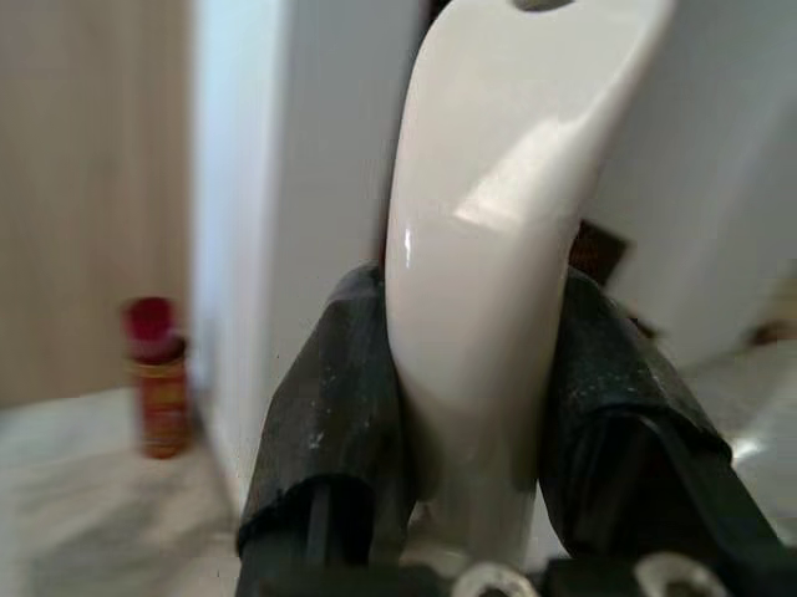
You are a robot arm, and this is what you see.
Width across the small red fire extinguisher, please. [m] Return JSON. -> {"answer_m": 0.085}
Quick one: depth of the small red fire extinguisher (m)? Return JSON. -> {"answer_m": 0.828}
